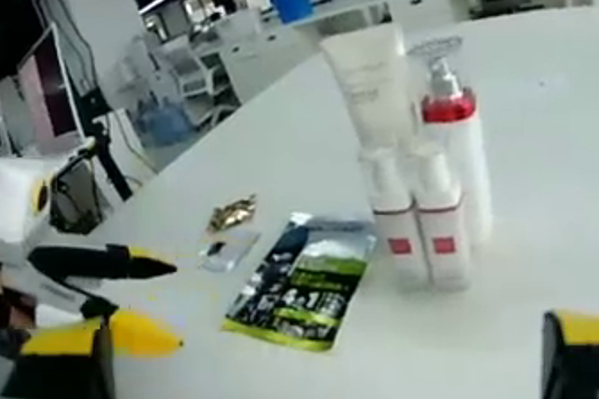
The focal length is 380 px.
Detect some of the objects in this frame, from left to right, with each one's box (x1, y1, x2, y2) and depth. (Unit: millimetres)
1. computer monitor: [18, 29, 84, 154], 628 mm
2. blue plastic bag: [136, 98, 195, 147], 3553 mm
3. office chair: [161, 39, 238, 131], 3502 mm
4. gold wrapped candy: [207, 195, 256, 233], 471 mm
5. white squeeze tube: [320, 23, 413, 147], 250 mm
6. small white bottle: [361, 147, 429, 288], 230 mm
7. small white bottle: [413, 141, 472, 292], 218 mm

